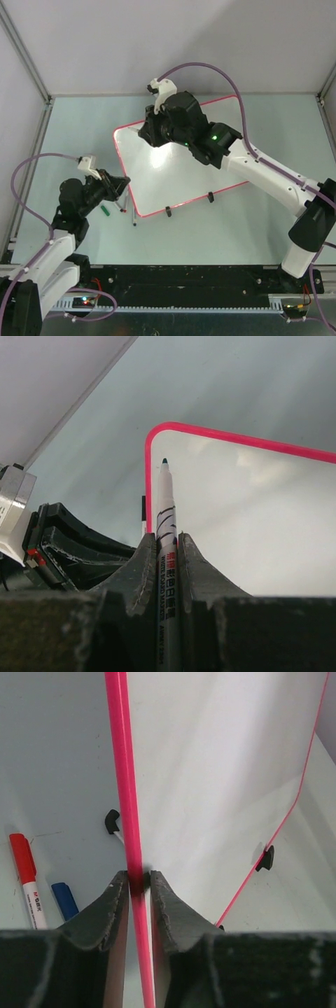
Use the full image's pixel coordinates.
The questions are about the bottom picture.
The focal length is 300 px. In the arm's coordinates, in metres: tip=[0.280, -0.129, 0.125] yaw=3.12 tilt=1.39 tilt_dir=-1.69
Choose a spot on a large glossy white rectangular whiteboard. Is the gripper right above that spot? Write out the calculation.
Large glossy white rectangular whiteboard: at (223, 777)
Where the gripper would land: (67, 927)
Gap right in the image ≈ 0.053 m
Gap up in the image ≈ 0.075 m
Image right, in the arm's axes = (cos(yaw), sin(yaw)) = (cos(3.12), sin(3.12)) = (-1.000, 0.022)
Image up, in the arm's axes = (-sin(yaw), cos(yaw)) = (-0.022, -1.000)
Move = gap right × image right + gap up × image up = 0.053 × (-1.000, 0.022) + 0.075 × (-0.022, -1.000) = (-0.055, -0.074) m
Goal = tip + move = (0.280, -0.129) + (-0.055, -0.074) = (0.225, -0.203) m
Length of the move = √((-0.055)² + (-0.074)²) = 0.092 m
Lined up (within 0.02 m)? 0.092 ≥ 0.02, so no
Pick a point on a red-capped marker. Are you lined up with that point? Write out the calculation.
Red-capped marker: at (25, 871)
Where the gripper would land: (67, 927)
Gap right in the image ≈ -0.042 m
Gap up in the image ≈ 0.037 m
Image right, in the arm's axes = (cos(yaw), sin(yaw)) = (cos(3.12), sin(3.12)) = (-1.000, 0.022)
Image up, in the arm's axes = (-sin(yaw), cos(yaw)) = (-0.022, -1.000)
Move = gap right × image right + gap up × image up = -0.042 × (-1.000, 0.022) + 0.037 × (-0.022, -1.000) = (0.041, -0.038) m
Goal = tip + move = (0.280, -0.129) + (0.041, -0.038) = (0.321, -0.167) m
Length of the move = √(0.041² + (-0.038)²) = 0.056 m
Lined up (within 0.02 m)? 0.056 ≥ 0.02, so no
